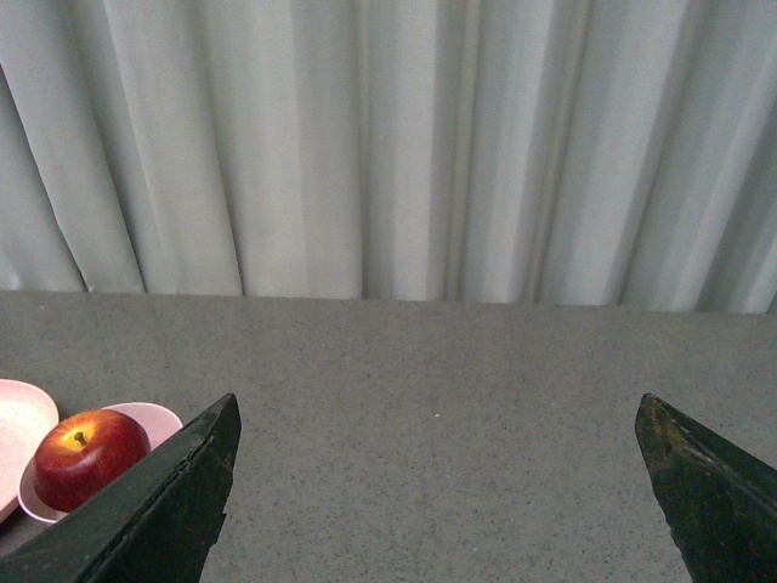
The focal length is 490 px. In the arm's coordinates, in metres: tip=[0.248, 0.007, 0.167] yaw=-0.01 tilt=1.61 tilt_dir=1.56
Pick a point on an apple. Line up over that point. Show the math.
Apple: pixel (92, 446)
Going straight down, the gripper lands: below the image
Error right in the image ≈ -0.230 m
Error up in the image ≈ 0.184 m
Image right, in the arm's axes = (cos(yaw), sin(yaw)) = (cos(-0.01), sin(-0.01)) = (1.000, -0.010)
Image up, in the arm's axes = (-sin(yaw), cos(yaw)) = (0.010, 1.000)
Move = error right × image right + error up × image up = -0.230 × (1.000, -0.010) + 0.184 × (0.010, 1.000) = (-0.228, 0.186) m
Goal = tip + move = (0.248, 0.007) + (-0.228, 0.186) = (0.020, 0.193) m
Distance to move = √((-0.228)² + 0.186²) = 0.294 m
Lined up before moving (within 0.02 m)? 0.294 ≥ 0.02, so no
